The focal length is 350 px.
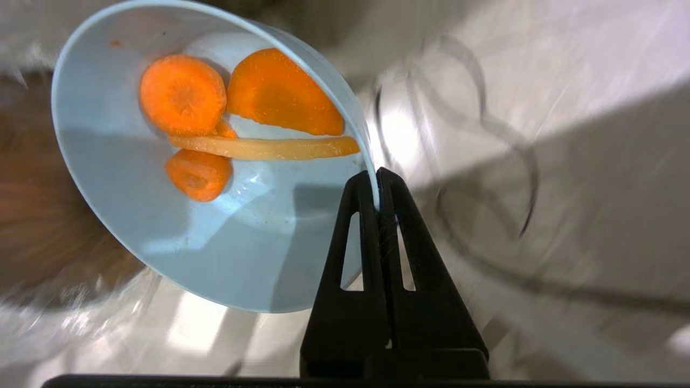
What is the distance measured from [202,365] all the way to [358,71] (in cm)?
59.8

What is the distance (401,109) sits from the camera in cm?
65.4

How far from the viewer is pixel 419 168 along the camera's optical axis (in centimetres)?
66.4

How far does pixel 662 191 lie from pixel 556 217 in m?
0.273

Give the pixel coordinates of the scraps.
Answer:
(226, 130)

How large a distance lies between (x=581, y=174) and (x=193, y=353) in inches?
32.85

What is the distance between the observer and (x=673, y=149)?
2.454 ft

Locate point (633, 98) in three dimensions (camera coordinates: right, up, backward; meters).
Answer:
(0.613, 0.200, -0.724)

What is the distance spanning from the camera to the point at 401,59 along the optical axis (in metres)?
0.649

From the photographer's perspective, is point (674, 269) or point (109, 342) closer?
point (109, 342)

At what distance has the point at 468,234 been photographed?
26.77 inches

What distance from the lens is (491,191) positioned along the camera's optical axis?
0.685 meters

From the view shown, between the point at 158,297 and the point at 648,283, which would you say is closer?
the point at 158,297

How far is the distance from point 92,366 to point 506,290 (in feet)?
2.516

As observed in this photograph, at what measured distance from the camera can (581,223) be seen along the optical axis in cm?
72.3

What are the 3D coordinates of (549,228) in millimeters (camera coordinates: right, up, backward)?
(424, -72, -710)

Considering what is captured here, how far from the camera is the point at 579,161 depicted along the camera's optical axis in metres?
0.716
